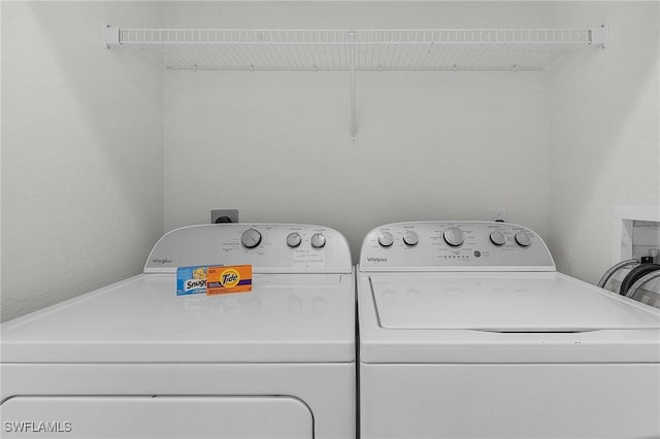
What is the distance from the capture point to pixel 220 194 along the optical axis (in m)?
1.69

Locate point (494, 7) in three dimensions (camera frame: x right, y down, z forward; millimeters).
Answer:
(716, -923, 1662)

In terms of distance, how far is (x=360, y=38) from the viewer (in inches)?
64.4

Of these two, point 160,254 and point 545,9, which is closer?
point 160,254

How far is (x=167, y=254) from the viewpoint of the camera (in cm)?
138

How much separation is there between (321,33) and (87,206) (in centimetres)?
114

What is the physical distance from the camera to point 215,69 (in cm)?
167

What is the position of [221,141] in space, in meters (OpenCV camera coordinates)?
(-0.48, -0.34, 1.69)

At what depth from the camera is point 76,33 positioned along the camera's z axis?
1148 millimetres

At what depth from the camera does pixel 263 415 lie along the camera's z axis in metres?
0.67

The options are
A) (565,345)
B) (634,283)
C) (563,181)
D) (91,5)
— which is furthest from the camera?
(563,181)

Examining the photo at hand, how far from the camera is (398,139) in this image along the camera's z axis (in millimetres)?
1669

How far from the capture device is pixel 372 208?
168 cm

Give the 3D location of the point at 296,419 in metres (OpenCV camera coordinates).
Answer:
(-0.06, 0.35, 0.67)

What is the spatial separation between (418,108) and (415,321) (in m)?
1.15

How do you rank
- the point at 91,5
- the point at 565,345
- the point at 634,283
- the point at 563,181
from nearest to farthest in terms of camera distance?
the point at 565,345 < the point at 634,283 < the point at 91,5 < the point at 563,181

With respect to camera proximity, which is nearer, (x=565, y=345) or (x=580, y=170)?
(x=565, y=345)

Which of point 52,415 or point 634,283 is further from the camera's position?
point 634,283

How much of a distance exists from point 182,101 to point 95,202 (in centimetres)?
66

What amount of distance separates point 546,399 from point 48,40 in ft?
4.72

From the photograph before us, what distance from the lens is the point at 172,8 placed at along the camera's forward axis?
1.69m

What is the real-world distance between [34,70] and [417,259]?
48.8 inches

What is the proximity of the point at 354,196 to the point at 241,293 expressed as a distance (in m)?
0.77
